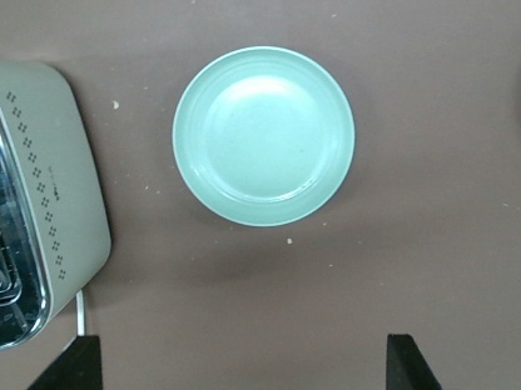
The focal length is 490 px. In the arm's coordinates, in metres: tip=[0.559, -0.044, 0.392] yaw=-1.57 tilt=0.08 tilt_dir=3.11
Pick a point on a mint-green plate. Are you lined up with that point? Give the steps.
Mint-green plate: at (263, 136)
Where the gripper would land: (267, 156)
Gap right in the image ≈ -0.005 m
Gap up in the image ≈ 0.023 m
Image right, in the arm's axes = (cos(yaw), sin(yaw)) = (cos(-1.57), sin(-1.57)) = (0.001, -1.000)
Image up, in the arm's axes = (-sin(yaw), cos(yaw)) = (1.000, 0.001)
Move = gap right × image right + gap up × image up = -0.005 × (0.001, -1.000) + 0.023 × (1.000, 0.001) = (0.023, 0.005) m
Goal = tip + move = (0.559, -0.044) + (0.023, 0.005) = (0.582, -0.039) m
Distance to move = √(0.023² + 0.005²) = 0.024 m
Lined up (within 0.02 m)? 0.024 ≥ 0.02, so no
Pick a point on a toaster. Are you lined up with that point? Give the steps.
Toaster: at (59, 194)
Where the gripper would land: (267, 156)
Gap right in the image ≈ -0.190 m
Gap up in the image ≈ -0.013 m
Image right, in the arm's axes = (cos(yaw), sin(yaw)) = (cos(-1.57), sin(-1.57)) = (0.001, -1.000)
Image up, in the arm's axes = (-sin(yaw), cos(yaw)) = (1.000, 0.001)
Move = gap right × image right + gap up × image up = -0.190 × (0.001, -1.000) + (-0.013) × (1.000, 0.001) = (-0.013, 0.190) m
Goal = tip + move = (0.559, -0.044) + (-0.013, 0.190) = (0.546, 0.146) m
Distance to move = √((-0.013)² + 0.190²) = 0.190 m
Lined up (within 0.02 m)? 0.190 ≥ 0.02, so no
